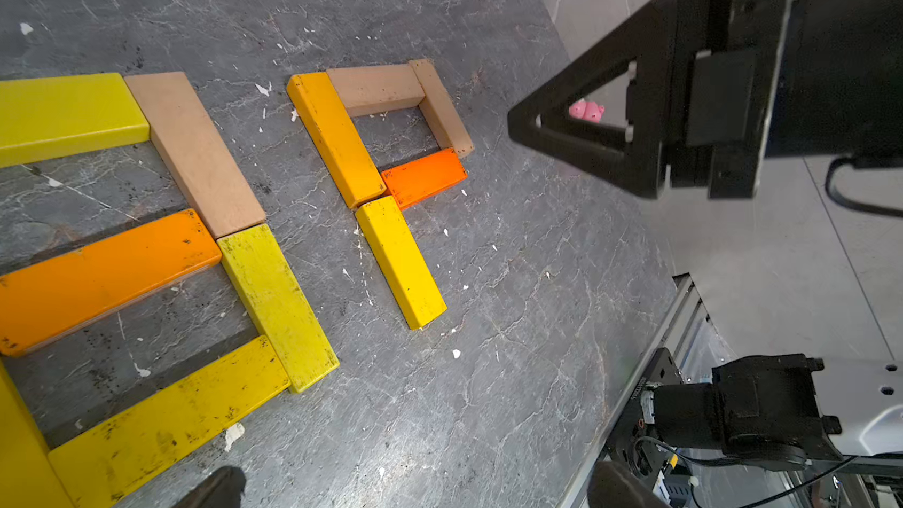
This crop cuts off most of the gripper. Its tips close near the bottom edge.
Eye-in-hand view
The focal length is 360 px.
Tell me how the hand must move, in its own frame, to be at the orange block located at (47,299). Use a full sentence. For the tool tip to get to the orange block located at (47,299), move it 153 mm to the left, 18 mm up and 67 mm forward.
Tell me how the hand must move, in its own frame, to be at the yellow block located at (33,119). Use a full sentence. For the tool tip to get to the yellow block located at (33,119), move it 170 mm to the left, 79 mm up and 111 mm forward.
